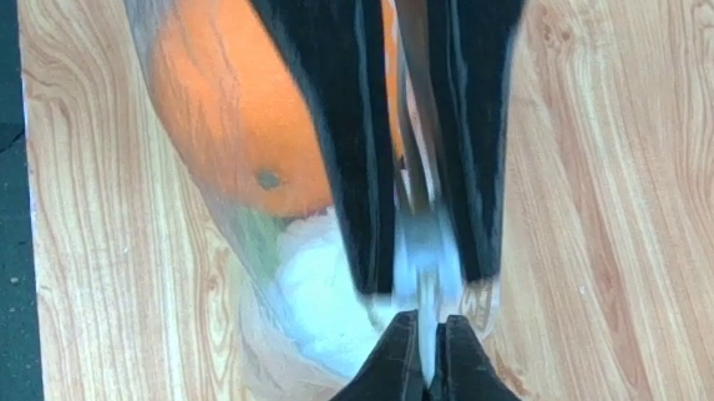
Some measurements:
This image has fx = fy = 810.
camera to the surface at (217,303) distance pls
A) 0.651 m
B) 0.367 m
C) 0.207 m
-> B
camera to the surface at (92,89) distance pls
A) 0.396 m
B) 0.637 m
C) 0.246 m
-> A
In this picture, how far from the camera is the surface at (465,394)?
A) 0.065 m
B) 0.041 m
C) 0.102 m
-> C
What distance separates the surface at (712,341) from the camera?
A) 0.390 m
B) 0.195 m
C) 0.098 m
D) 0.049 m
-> A
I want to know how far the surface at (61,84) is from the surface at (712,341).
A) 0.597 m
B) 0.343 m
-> B
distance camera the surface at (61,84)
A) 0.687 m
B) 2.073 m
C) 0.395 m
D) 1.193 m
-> C
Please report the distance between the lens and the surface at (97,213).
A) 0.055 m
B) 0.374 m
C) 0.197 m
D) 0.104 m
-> B
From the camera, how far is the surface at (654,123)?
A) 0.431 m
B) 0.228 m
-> A
